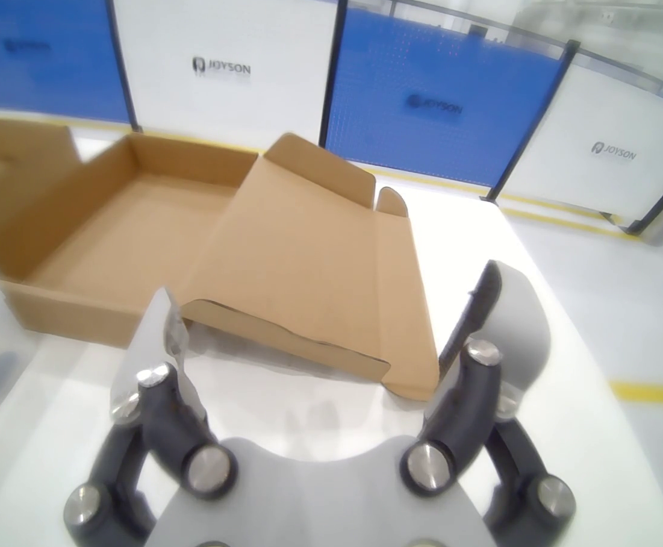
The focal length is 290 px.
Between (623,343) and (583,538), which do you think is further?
(623,343)

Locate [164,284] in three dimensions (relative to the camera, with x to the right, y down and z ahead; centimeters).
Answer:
(-19.5, 1.3, 33.1)

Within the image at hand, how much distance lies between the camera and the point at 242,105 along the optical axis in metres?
2.066

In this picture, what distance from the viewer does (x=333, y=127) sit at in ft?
7.038

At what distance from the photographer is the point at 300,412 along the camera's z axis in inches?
10.21

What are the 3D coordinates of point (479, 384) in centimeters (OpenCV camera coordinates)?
(3.8, 2.8, 7.3)

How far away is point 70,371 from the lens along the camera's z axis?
24.9 centimetres

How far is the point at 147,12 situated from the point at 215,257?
2.405m

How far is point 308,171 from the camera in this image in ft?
1.520

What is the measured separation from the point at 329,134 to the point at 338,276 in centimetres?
211.7

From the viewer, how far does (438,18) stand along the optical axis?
5.517ft

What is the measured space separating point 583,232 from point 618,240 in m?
0.380

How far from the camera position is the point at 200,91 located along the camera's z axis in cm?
200.8

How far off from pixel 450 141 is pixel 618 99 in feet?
4.048

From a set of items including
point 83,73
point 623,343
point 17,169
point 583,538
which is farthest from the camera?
point 83,73

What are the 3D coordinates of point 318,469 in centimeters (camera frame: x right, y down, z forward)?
(-0.3, 4.1, 6.0)

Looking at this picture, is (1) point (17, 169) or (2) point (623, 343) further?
(2) point (623, 343)

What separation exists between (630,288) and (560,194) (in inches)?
37.73

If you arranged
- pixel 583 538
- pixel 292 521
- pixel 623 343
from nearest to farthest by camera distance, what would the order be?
pixel 292 521
pixel 583 538
pixel 623 343

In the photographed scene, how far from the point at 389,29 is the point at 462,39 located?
470mm

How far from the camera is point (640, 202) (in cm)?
249.2

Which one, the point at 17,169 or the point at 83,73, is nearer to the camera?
the point at 17,169

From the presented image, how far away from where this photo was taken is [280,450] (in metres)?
0.236
